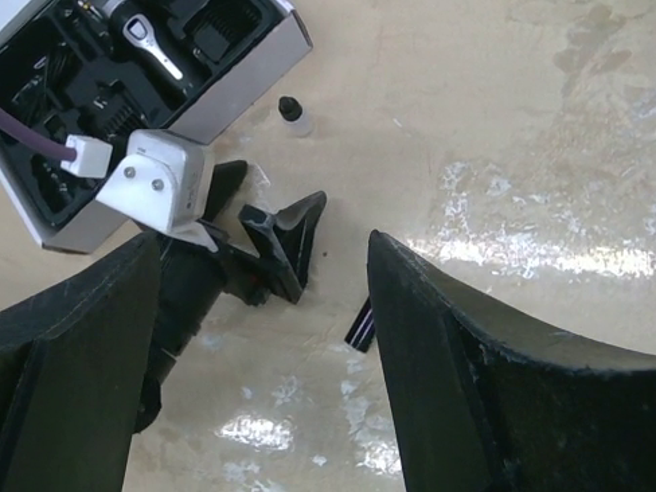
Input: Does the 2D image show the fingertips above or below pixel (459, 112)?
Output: Below.
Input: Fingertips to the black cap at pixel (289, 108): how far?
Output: Approximately 25.5 cm.
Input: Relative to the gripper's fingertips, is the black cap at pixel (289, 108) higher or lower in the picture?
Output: Higher.
